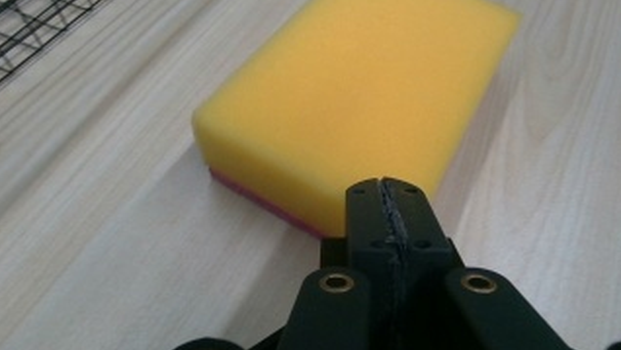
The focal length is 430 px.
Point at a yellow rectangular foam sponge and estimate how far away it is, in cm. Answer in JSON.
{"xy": [344, 106], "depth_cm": 12.7}
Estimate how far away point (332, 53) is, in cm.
13.7
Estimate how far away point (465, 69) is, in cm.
14.1
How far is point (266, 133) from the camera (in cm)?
11.9
